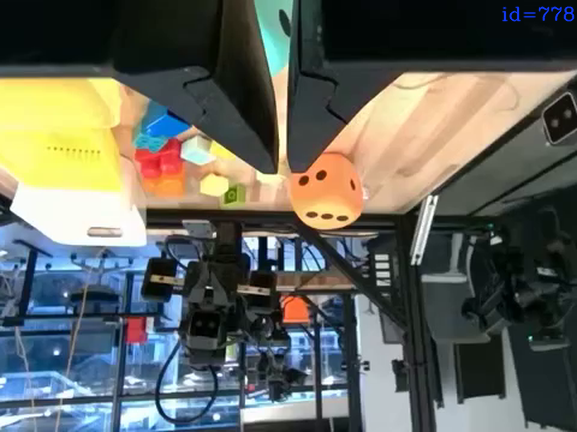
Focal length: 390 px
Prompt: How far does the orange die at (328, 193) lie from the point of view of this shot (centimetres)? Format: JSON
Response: {"value_cm": 51}

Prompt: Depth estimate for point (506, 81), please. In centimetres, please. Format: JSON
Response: {"value_cm": 38}

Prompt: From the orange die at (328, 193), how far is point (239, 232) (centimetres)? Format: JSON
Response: {"value_cm": 28}

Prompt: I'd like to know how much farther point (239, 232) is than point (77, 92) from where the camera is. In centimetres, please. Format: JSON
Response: {"value_cm": 40}

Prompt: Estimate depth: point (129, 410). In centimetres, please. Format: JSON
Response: {"value_cm": 345}

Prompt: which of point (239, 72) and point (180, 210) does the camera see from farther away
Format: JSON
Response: {"value": "point (180, 210)"}

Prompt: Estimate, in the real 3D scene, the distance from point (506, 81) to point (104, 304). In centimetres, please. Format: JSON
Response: {"value_cm": 389}

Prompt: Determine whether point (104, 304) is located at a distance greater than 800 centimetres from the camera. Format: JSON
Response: {"value": false}

